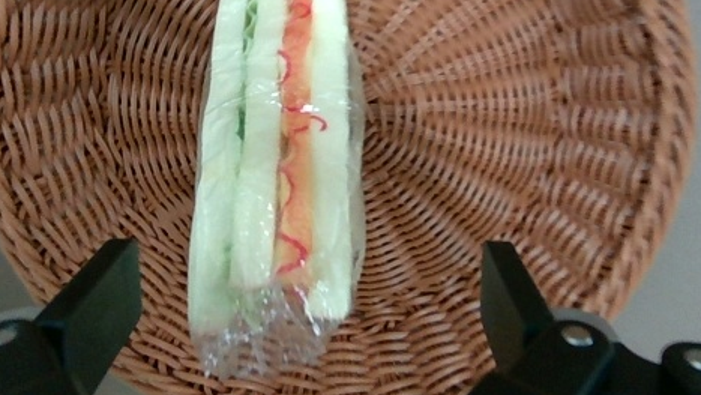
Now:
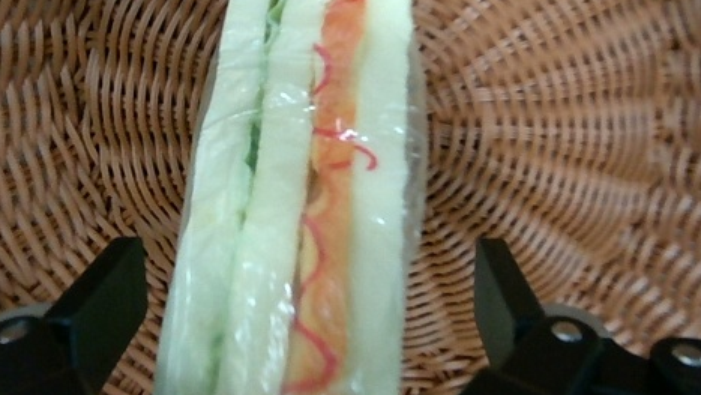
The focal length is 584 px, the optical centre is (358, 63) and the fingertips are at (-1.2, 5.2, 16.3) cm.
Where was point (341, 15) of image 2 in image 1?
[295, 28]
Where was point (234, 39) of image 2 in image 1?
[221, 52]
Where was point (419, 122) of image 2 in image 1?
[356, 96]
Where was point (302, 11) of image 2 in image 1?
[268, 27]
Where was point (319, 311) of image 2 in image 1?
[293, 222]
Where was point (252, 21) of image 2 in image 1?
[233, 38]
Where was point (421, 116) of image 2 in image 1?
[358, 93]
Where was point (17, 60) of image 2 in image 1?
[56, 87]
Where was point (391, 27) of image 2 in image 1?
[331, 33]
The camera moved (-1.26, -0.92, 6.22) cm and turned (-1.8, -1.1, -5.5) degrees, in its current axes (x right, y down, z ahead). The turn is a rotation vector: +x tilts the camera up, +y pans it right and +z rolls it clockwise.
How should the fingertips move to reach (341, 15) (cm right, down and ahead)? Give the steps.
In image 1: (295, 28)
Lens distortion: small
With the camera's turn undone = (295, 28) rotated by (1.8, 1.1, 5.5) degrees = (311, 4)
Disparity in x = 311 − 341 = -30 px
Pixels from centre = 311 − 358 = -47 px
Depth = (focal length × move right − pixels from centre × move ahead) / disparity = (584 × (-1.26) − (-47) × 6.22) / (-30) = (-735.84 − (-292.34)) / (-30) = -443.5 / (-30) = 14.8 cm
Right of the camera = (x − centre x) × depth / focal length = (341 − 358) × 14.8 / 584 = -0.4 cm
Down from the camera = (y − centre y) × depth / focal length = (15 − 63) × 14.8 / 584 = -1.2 cm
From the fingertips = (right, down, depth) − fingertips = (-0.4, -1.2, 14.8) − (-1.2, 5.2, 16.3) = (0.8, -6.4, -1.5) cm
Would the fingertips close on that exact spot? no
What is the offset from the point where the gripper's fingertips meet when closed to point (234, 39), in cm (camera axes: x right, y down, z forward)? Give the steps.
In image 1: (221, 52)
Lens distortion: small
With the camera's turn undone = (221, 52) rotated by (1.8, 1.1, 5.5) degrees = (235, 21)
Disparity in y = 21 − 39 = -18 px
Pixels from centre = 21 − 63 = -42 px
Depth = (focal length × move down − pixels from centre × move ahead) / disparity = (584 × (-0.92) − (-42) × 6.22) / (-18) = (-537.28 − (-261.24)) / (-18) = -276.04 / (-18) = 15.3 cm
Right of the camera = (x − centre x) × depth / focal length = (234 − 358) × 15.3 / 584 = -3.2 cm
Down from the camera = (y − centre y) × depth / focal length = (39 − 63) × 15.3 / 584 = -0.6 cm
From the fingertips = (right, down, depth) − fingertips = (-3.2, -0.6, 15.3) − (-1.2, 5.2, 16.3) = (-2.0, -5.8, -1.0) cm
Would the fingertips close on that exact spot? no
